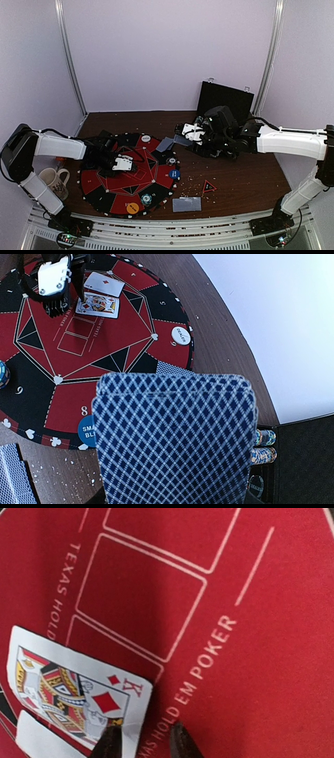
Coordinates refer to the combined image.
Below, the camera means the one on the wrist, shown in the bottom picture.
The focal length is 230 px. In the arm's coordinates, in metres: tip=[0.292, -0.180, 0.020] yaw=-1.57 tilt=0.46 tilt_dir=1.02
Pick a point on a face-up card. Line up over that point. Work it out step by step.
Face-up card: at (47, 748)
Spot straight below the gripper: (151, 728)
Offset right in the image ≈ -0.077 m
Offset up in the image ≈ -0.047 m
Image right, in the arm's axes = (cos(yaw), sin(yaw)) = (cos(-1.57), sin(-1.57)) = (0.001, -1.000)
Image up, in the arm's axes = (-sin(yaw), cos(yaw)) = (1.000, 0.001)
Move = offset right * image right + offset up * image up = -0.077 * (0.001, -1.000) + (-0.047) * (1.000, 0.001) = (-0.047, 0.077) m
Goal = tip + move = (0.292, -0.180) + (-0.047, 0.077) = (0.245, -0.103) m
Distance to move = sqrt((-0.047)^2 + 0.077^2) = 0.090 m
Lined up before moving (within 0.02 m)? 0.090 >= 0.02, so no
